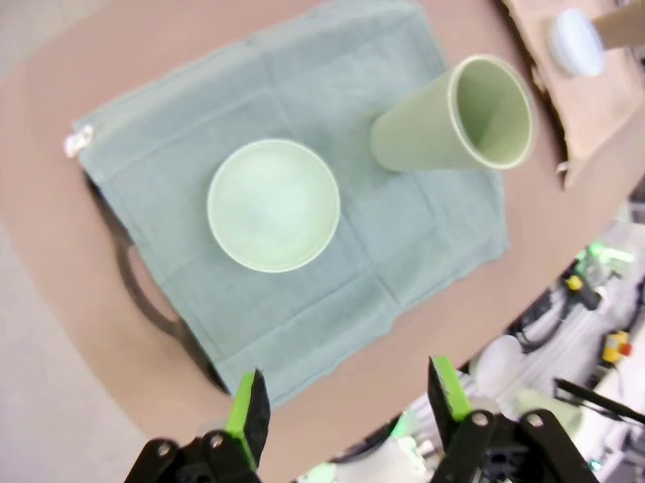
**Estimate the camera's range to the point at (576, 239). Answer in meters. Roughly is fine.**
0.51m.

**Estimate the camera's range to the point at (543, 230). Answer in meters. Roughly is fine.**
0.48m.

**Estimate the camera's range to the point at (282, 259). Answer in meters. Roughly is fine.**
0.33m.

**Estimate the camera's range to the point at (66, 325). Answer in meters. Roughly is fine.**
0.31m.

**Estimate the camera's range to the point at (546, 460). Answer in meters. Roughly is fine.**
0.07m.

